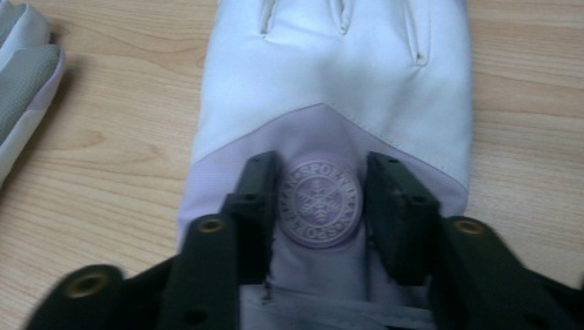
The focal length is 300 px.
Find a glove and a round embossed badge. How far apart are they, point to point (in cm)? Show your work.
Glove: pixel (338, 79), depth: about 9.4 cm
Round embossed badge: pixel (318, 197), depth: about 9.1 cm
Gap in the image plane: about 3.7 cm
Depth gap = 9.4 - 9.1 = 0.3 cm
Straight-line distance = sqrt(gap in the image plane^2 + depth gap^2) = sqrt(3.7^2 + 0.3^2) = 3.7 cm
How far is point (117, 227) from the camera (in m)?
0.135
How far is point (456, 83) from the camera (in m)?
0.094
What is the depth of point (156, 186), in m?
0.140
